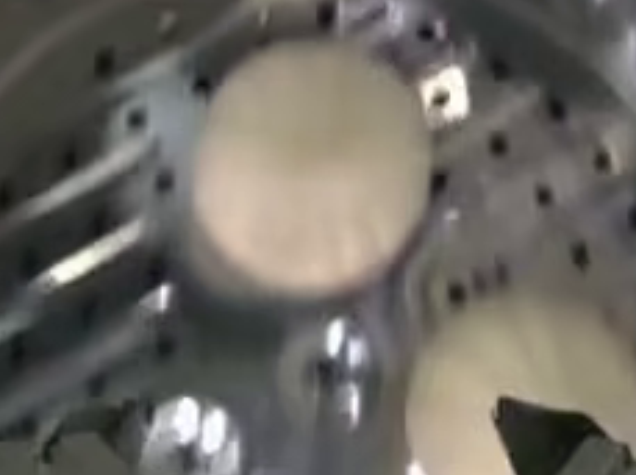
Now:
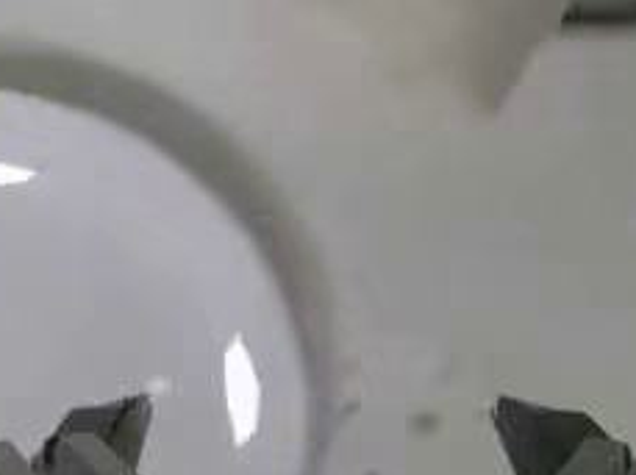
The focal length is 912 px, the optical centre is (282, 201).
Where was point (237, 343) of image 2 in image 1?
out of view
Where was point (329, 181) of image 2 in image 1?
out of view
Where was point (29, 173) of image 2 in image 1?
out of view
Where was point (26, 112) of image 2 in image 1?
out of view
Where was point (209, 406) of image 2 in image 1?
out of view
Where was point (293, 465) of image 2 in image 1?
out of view
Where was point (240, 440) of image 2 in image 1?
out of view
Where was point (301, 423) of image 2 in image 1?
out of view
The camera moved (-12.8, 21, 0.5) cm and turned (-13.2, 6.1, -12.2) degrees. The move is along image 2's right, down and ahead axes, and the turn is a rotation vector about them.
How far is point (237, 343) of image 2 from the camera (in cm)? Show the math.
Match in image 1: out of view, so can't triangulate
Estimated depth ~ 44.5 cm
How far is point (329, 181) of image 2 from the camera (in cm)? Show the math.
Match in image 1: out of view, so can't triangulate
Estimated depth ~ 44.9 cm
